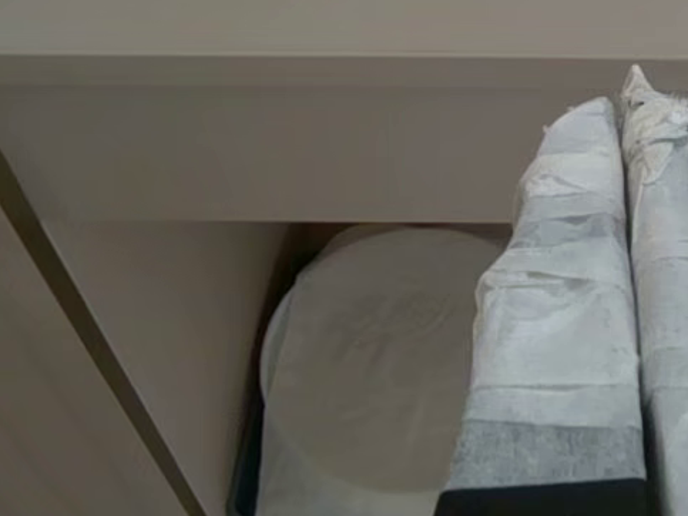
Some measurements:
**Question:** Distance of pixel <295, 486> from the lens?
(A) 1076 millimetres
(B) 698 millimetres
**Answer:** B

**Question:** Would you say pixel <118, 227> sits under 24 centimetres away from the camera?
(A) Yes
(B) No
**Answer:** B

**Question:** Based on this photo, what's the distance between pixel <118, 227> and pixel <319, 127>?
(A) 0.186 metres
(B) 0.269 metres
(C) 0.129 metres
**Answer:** A

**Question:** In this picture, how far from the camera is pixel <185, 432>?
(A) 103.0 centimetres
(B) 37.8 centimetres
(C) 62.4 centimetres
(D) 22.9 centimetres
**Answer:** C

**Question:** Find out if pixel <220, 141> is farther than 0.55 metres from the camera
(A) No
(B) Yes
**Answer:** A

